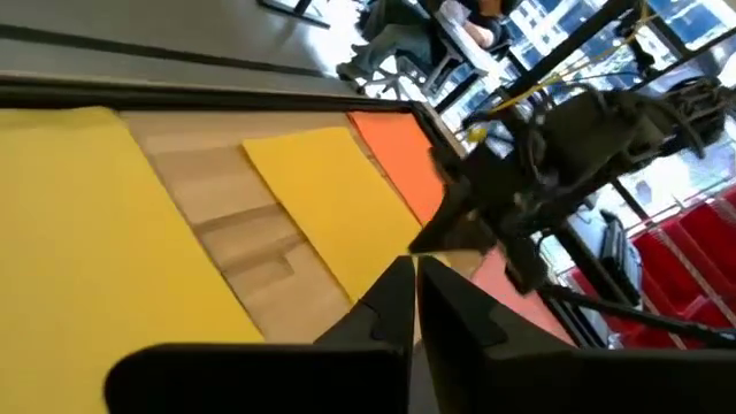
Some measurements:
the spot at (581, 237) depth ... 107 centimeters
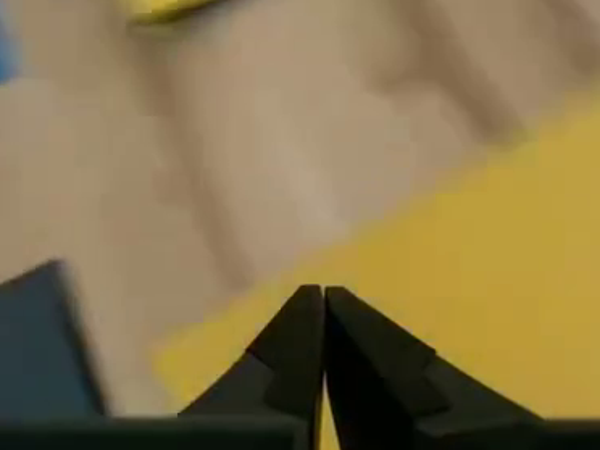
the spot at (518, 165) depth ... 20 centimeters
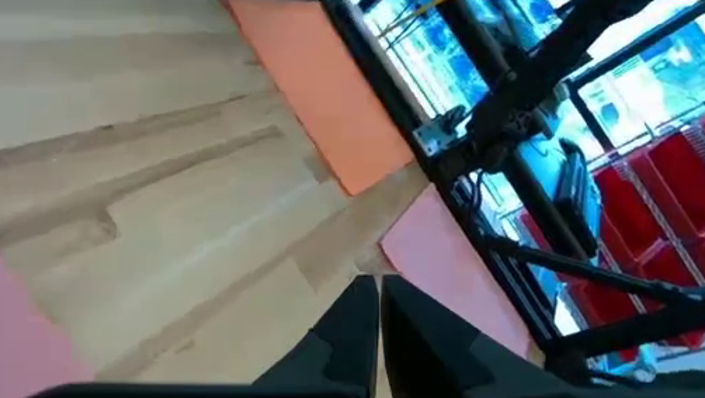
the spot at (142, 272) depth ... 33 centimeters
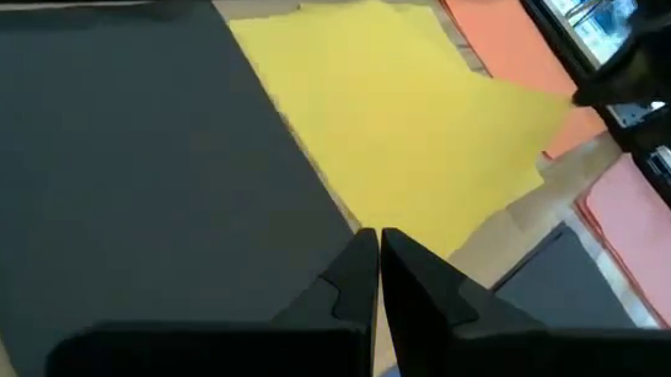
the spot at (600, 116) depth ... 73 centimeters
